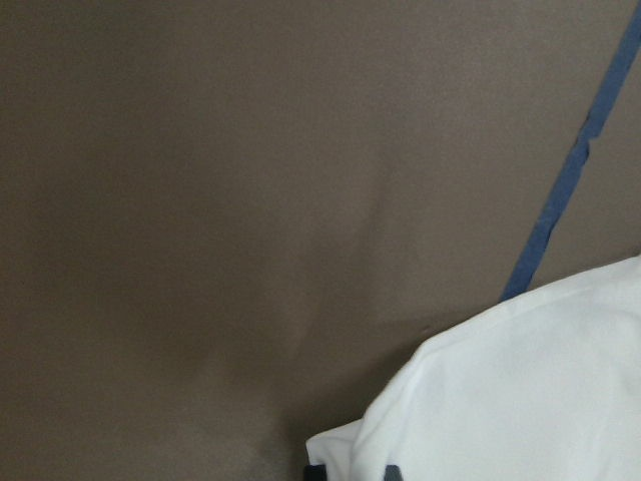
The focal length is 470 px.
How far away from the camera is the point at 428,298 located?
0.180 m

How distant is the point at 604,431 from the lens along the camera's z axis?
0.202 meters

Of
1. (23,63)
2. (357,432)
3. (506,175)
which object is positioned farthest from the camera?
(506,175)

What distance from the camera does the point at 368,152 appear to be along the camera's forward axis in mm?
171

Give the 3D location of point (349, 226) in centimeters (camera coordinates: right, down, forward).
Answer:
(1.0, -0.6, 17.0)

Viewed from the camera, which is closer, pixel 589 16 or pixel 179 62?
pixel 179 62

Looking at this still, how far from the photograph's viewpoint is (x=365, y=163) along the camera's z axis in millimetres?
171

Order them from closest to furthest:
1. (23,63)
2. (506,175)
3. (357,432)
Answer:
(23,63), (357,432), (506,175)

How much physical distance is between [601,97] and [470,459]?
16.0cm

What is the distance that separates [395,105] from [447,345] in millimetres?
93

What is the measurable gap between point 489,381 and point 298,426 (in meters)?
0.078

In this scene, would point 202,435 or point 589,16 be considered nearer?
point 202,435

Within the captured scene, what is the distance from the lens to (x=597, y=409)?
201mm

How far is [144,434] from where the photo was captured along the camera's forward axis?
15.5 cm

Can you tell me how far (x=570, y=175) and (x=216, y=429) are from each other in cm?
17.2

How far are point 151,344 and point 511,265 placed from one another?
140 millimetres

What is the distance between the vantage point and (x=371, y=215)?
172mm

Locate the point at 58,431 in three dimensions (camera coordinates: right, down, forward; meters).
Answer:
(-0.084, 0.060, 0.149)

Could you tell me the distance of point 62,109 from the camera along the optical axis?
5.72 inches

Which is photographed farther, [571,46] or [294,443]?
[571,46]

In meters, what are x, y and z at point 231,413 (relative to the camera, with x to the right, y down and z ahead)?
(-0.031, 0.059, 0.162)

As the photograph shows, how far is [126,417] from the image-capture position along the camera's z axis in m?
0.154

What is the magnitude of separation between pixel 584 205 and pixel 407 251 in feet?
0.272
